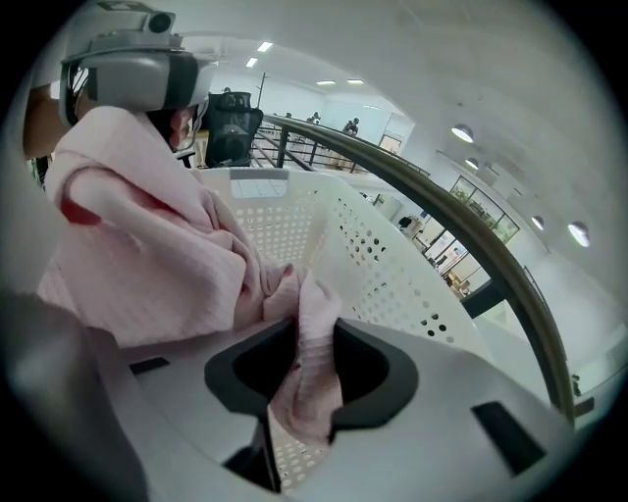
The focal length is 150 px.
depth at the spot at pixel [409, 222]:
654cm
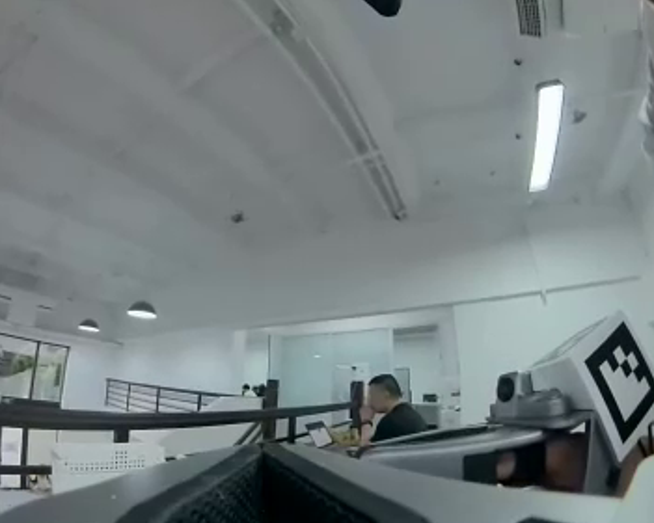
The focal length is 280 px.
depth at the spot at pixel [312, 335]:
557cm
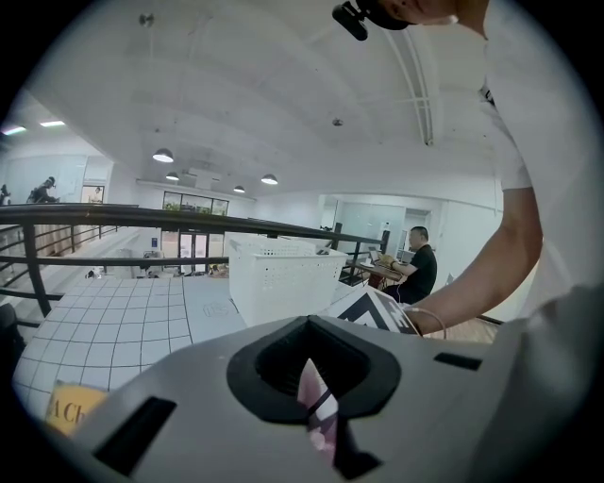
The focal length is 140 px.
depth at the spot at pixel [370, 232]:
473cm
